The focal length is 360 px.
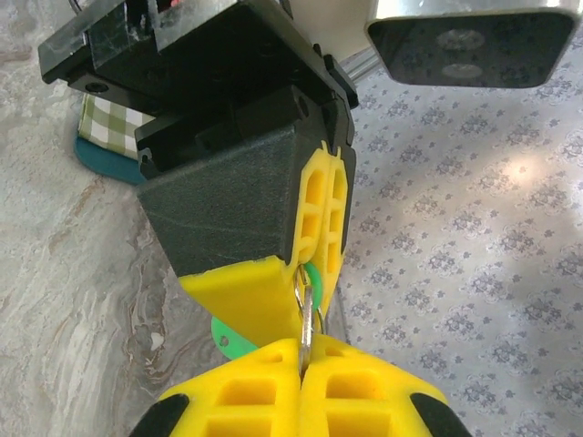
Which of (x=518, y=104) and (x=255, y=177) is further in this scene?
(x=518, y=104)

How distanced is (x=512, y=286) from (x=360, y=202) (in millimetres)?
345

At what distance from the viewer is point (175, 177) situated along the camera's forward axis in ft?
0.351

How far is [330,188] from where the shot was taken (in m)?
0.116

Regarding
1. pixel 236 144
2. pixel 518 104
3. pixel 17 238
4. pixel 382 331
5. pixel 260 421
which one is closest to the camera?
pixel 260 421

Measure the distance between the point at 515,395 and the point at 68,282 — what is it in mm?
668

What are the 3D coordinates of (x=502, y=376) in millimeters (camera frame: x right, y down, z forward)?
(346, 260, 581)

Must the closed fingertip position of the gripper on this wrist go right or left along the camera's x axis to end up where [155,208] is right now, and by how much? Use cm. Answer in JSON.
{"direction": "left", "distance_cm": 4.4}

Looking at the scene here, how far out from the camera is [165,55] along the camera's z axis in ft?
0.268

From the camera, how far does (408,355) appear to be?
687 mm

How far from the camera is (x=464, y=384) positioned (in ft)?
2.023

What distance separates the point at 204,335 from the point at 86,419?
0.170m

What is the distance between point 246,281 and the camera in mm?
97

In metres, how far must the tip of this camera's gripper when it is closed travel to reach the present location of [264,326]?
0.017

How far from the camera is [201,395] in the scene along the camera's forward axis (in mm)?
64

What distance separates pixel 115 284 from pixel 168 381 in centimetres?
14.0

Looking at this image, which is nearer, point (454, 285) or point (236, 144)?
point (236, 144)

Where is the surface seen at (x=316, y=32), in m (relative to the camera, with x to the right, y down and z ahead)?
(0.008, -0.061, 0.115)

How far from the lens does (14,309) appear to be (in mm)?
357

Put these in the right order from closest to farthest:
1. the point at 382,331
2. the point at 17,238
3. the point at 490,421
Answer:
the point at 17,238 < the point at 490,421 < the point at 382,331

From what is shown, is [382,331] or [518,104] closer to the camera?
[518,104]

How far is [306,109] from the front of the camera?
102 millimetres

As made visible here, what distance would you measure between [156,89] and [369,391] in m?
0.092

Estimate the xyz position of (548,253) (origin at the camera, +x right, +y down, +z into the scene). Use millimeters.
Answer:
(412, 56, 566)

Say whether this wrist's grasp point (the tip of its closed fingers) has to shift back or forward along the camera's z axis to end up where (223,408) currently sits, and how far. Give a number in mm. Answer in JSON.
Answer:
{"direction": "back", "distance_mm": 33}

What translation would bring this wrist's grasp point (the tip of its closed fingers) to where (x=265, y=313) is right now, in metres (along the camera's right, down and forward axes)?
(-0.009, -0.008, 0.010)

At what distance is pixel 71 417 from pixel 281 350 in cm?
40.1
